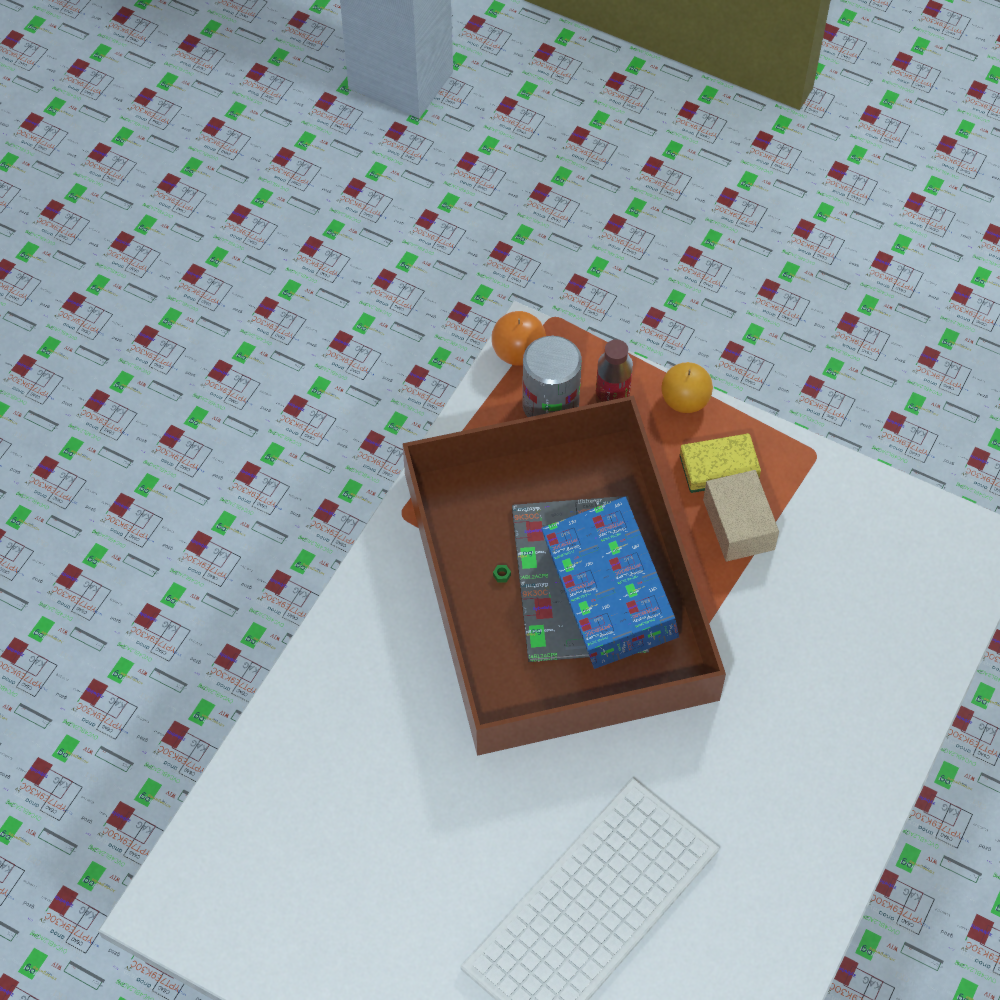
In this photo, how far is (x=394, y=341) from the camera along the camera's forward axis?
12.366 feet

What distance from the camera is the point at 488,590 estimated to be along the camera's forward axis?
2.48 meters

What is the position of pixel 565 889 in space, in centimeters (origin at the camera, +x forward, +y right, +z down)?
(227.8, 7.4, 44.2)

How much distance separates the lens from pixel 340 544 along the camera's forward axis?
139.79 inches

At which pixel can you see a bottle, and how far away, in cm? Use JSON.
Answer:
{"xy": [614, 372], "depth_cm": 254.8}

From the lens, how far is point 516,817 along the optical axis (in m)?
2.34

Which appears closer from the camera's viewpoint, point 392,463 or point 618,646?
point 618,646

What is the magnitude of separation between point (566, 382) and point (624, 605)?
310 millimetres

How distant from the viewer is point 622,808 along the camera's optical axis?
7.635 feet

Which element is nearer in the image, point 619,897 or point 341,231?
point 619,897

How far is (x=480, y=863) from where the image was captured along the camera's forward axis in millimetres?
2311

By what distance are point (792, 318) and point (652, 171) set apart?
435 millimetres

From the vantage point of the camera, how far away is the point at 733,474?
2.54 metres

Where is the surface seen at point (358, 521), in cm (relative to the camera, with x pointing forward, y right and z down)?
(357.4, -25.2, 3.8)

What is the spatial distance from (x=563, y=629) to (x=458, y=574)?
0.501 feet

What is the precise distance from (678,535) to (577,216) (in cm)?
159.3

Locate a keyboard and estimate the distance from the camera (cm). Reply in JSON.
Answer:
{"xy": [593, 903], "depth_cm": 227.3}

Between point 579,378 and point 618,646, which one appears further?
point 579,378

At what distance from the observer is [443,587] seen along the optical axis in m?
2.41
